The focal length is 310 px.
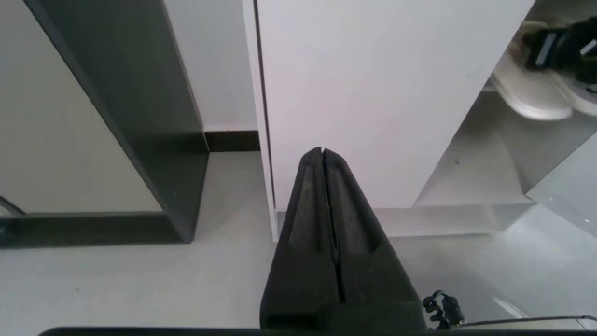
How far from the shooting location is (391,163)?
445 millimetres

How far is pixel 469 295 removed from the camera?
22.73 inches

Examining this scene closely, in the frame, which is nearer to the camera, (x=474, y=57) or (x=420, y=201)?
(x=474, y=57)

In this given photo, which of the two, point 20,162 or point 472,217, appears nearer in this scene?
point 20,162

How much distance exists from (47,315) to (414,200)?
683 millimetres

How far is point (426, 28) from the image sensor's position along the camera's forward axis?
29.1 centimetres

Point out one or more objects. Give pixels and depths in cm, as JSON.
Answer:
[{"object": "floor", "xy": [224, 244], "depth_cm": 63.2}]

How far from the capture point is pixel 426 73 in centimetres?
33.0

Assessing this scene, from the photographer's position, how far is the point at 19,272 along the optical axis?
0.59 metres

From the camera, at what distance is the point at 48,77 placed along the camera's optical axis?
0.31 meters

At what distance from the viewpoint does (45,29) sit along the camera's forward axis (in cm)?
27.9

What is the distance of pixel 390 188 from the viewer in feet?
1.61

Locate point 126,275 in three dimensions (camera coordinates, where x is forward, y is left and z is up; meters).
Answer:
(0.590, 0.333, -0.202)

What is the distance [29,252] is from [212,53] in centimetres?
54.5

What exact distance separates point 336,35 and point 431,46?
0.10 m

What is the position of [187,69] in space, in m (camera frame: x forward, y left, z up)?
(0.612, 0.221, 0.206)

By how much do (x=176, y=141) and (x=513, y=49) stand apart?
0.56 metres

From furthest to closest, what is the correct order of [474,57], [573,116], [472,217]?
1. [472,217]
2. [573,116]
3. [474,57]
